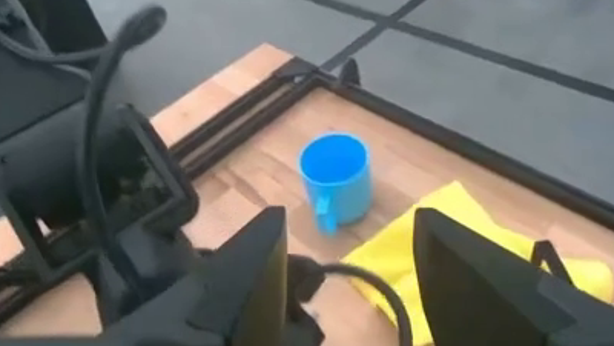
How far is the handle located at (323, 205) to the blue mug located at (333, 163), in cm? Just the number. 8.3
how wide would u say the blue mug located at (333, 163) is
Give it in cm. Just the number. 7.8
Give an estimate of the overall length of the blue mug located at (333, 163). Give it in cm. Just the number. 11.6
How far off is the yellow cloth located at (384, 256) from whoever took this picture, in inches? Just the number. 23.3
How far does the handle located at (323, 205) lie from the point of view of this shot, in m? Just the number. 0.602
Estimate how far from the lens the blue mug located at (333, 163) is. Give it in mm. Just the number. 668
